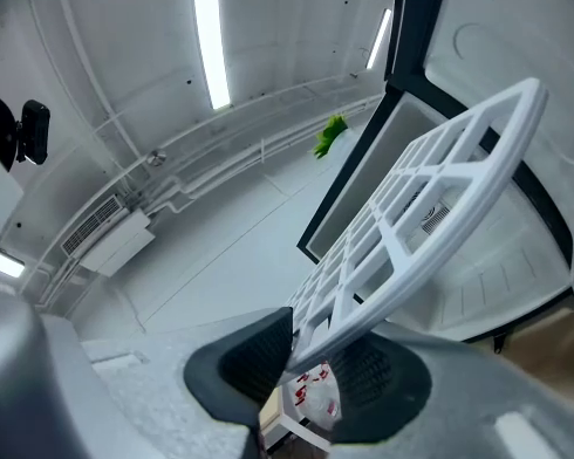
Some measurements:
For this image, determine the depth of point (164,175). Answer in a sentence.
I'd say 6.7 feet.
For this image, determine the depth of point (278,74). Answer in a sentence.
I'd say 8.3 feet.
For this image, determine the depth of point (162,295). Answer in a sentence.
I'd say 6.5 feet.
For this image, determine the depth of point (307,153). Answer in a sentence.
I'd say 9.9 feet.
For this image, determine the depth of point (257,112). Answer in a sentence.
I'd say 8.7 feet.
